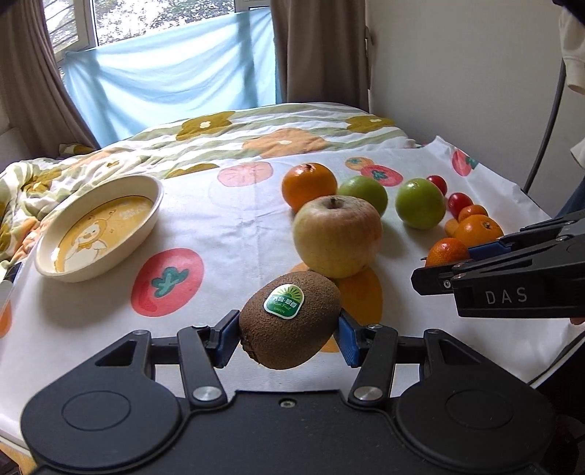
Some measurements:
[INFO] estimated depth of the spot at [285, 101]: 1392 mm
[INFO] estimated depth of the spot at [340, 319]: 130 mm
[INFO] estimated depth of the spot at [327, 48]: 1151 mm
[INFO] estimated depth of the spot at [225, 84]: 1323 mm
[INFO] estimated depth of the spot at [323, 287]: 139 mm
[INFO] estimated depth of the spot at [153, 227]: 296 mm
